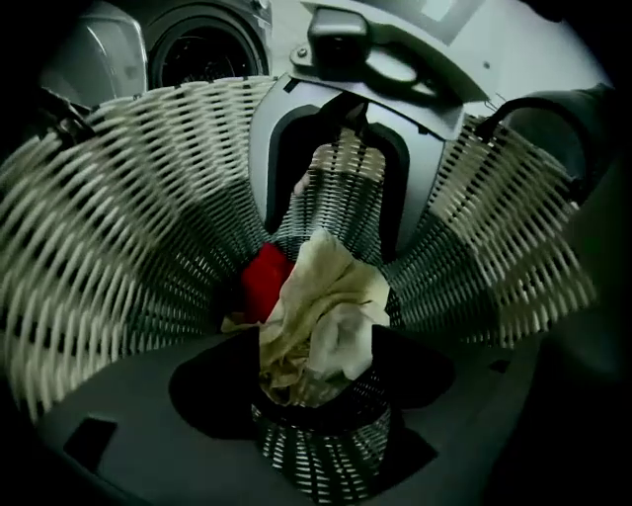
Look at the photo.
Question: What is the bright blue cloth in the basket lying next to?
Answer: No blue cloth is visible; the bright one is red.

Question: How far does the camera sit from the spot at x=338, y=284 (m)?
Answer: 0.254 meters

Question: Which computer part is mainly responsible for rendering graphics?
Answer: The GPU, or graphics card

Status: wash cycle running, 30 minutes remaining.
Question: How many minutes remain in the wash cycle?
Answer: 30 minutes

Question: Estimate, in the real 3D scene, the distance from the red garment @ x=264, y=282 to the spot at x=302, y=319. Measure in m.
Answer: 0.091 meters

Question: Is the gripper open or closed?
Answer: The gripper looks open.

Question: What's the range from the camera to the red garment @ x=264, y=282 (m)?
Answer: 0.247 meters

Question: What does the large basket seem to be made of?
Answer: It seems to be made of woven wicker or a similar woven material.

